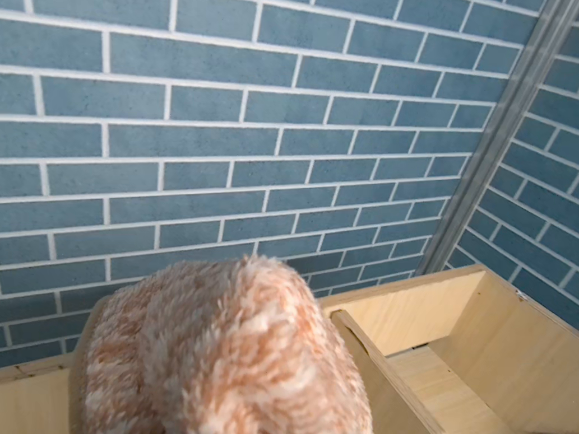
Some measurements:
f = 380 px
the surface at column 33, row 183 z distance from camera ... 36 centimetres.
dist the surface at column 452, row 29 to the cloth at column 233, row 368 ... 59 centimetres.
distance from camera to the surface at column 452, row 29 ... 55 centimetres.
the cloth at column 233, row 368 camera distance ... 8 centimetres.
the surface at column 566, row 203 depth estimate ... 65 centimetres.
